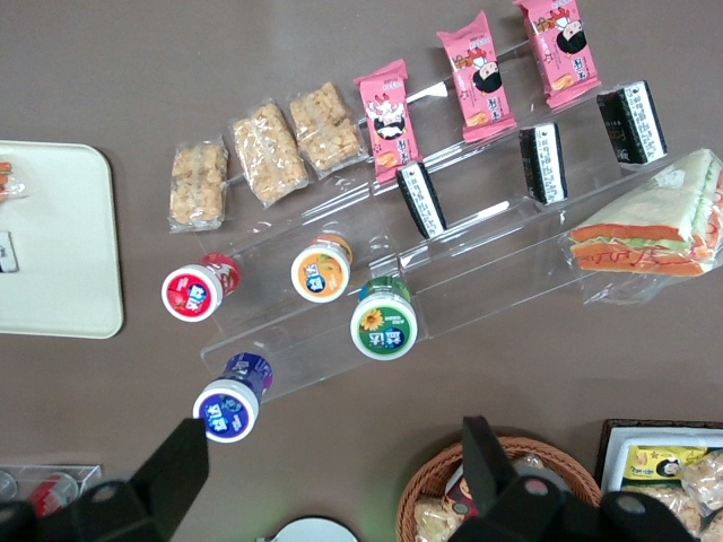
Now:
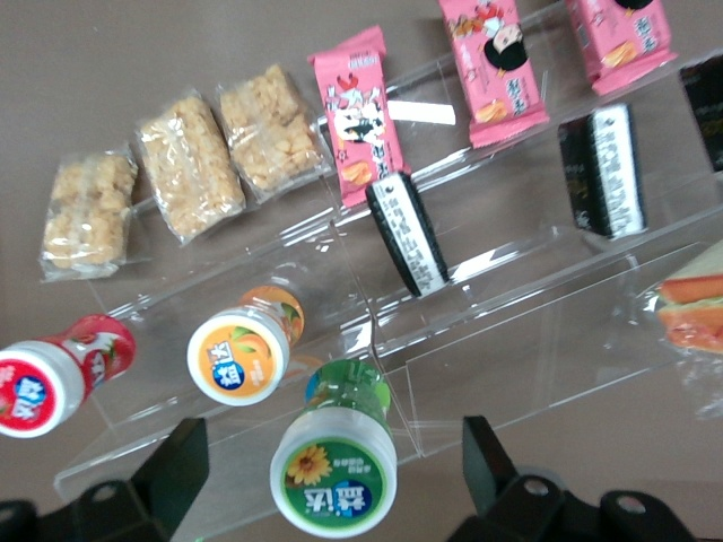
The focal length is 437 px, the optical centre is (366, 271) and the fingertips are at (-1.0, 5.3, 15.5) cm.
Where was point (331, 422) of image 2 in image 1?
[383, 298]
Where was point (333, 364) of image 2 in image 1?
[378, 277]
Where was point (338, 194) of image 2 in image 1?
[373, 174]
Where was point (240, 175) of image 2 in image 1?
[305, 160]
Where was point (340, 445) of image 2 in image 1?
[388, 309]
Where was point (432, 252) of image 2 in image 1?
[436, 211]
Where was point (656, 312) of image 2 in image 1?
[570, 248]
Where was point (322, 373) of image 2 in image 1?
[370, 283]
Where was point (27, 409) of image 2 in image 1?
[194, 304]
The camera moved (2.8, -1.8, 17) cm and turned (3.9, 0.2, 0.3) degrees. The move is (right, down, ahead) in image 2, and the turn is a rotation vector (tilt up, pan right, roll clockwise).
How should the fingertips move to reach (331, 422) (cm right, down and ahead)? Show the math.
Match in image 1: (383, 298)
Lens distortion: small
With the camera's turn undone = (383, 298) rotated by (-3.9, -0.2, -0.3) degrees = (382, 328)
Parallax in y = 328 − 422 = -94 px
Pixels from centre = 328 − 271 = 57 px
Depth = (focal length × move down − pixels from centre × move ahead) / parallax = (437 × (-1.8) − 57 × 17) / (-94) = (-786.6 − 969) / (-94) = -1755.6 / (-94) = 18.7 cm
Right of the camera = (x − centre x) × depth / focal length = (331 − 366) × 18.7 / 437 = -1.5 cm
Down from the camera = (y − centre y) × depth / focal length = (422 − 271) × 18.7 / 437 = 6.5 cm
From the fingertips = (right, down, depth) − fingertips = (-1.5, 6.5, 18.7) − (-1.0, 5.3, 15.5) = (-0.5, 1.2, 3.2) cm
Between the fingers? no
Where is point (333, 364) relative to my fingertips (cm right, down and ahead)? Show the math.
Match in image 1: (378, 277)
Lens distortion: small
With the camera's turn undone = (378, 277) rotated by (-3.9, -0.2, -0.3) degrees = (377, 307)
Parallax in y = 307 − 364 = -57 px
Pixels from centre = 307 − 271 = 36 px
Depth = (focal length × move down − pixels from centre × move ahead) / parallax = (437 × (-1.8) − 36 × 17) / (-57) = (-786.6 − 612) / (-57) = -1398.6 / (-57) = 24.5 cm
Right of the camera = (x − centre x) × depth / focal length = (333 − 366) × 24.5 / 437 = -1.9 cm
Down from the camera = (y − centre y) × depth / focal length = (364 − 271) × 24.5 / 437 = 5.2 cm
From the fingertips = (right, down, depth) − fingertips = (-1.9, 5.2, 24.5) − (-1.0, 5.3, 15.5) = (-0.9, -0.1, 9.0) cm
Between the fingers? no
